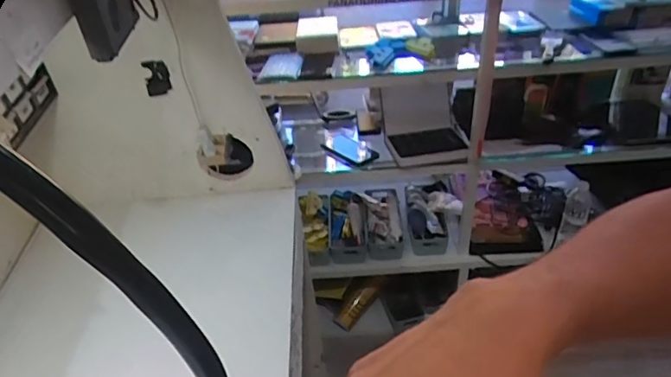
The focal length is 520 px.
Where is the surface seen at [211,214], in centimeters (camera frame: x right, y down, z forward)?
(-23.2, 4.8, 96.7)

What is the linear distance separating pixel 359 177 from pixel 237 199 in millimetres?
611

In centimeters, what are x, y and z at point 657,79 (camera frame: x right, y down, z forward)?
(77.5, -26.3, 124.6)

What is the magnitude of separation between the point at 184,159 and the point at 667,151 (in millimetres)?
977

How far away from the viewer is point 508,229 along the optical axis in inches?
56.34

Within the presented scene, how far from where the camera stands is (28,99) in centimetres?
73.7

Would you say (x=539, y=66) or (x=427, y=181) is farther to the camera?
(x=427, y=181)

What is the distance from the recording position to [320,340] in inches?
59.09

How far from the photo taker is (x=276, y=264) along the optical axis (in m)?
1.028

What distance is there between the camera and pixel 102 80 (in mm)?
790

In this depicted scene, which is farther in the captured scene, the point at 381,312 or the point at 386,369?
the point at 381,312

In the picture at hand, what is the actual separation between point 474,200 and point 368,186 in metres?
0.305

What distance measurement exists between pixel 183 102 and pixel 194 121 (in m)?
0.038

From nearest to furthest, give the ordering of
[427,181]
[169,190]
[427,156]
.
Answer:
[169,190] < [427,156] < [427,181]

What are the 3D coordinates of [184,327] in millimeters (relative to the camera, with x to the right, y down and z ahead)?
(-88, 81, 301)

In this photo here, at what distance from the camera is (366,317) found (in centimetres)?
155.3

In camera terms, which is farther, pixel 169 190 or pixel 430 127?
pixel 430 127

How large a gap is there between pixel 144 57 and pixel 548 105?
1.048 metres

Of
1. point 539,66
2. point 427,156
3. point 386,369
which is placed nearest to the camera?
point 386,369

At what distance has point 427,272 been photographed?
1458 millimetres

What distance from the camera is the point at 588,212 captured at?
136.6cm

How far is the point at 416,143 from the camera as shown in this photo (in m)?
1.226

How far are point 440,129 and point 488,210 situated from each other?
308 mm
